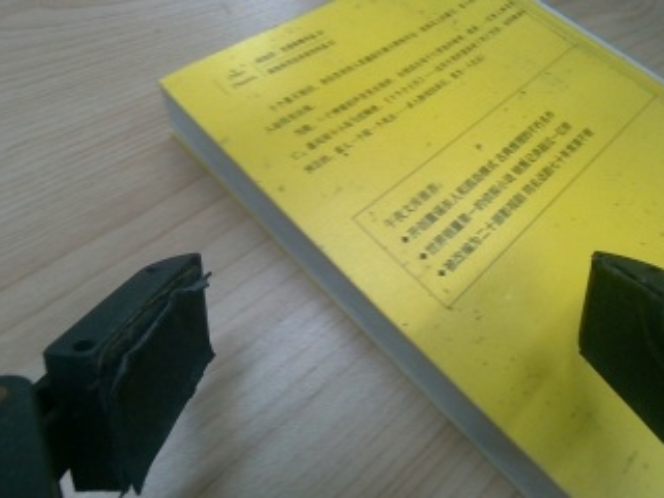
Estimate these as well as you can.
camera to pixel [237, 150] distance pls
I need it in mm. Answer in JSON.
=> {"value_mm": 122}
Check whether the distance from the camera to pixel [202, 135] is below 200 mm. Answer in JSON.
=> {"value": true}
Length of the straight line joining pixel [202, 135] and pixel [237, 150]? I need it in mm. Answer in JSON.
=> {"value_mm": 14}
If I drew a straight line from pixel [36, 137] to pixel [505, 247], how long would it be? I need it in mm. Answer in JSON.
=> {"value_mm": 147}
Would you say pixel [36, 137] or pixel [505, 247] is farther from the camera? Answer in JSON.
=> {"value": "pixel [36, 137]"}
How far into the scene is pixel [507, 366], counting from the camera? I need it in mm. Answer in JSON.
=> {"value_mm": 104}
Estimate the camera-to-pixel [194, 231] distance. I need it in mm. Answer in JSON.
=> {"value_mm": 134}
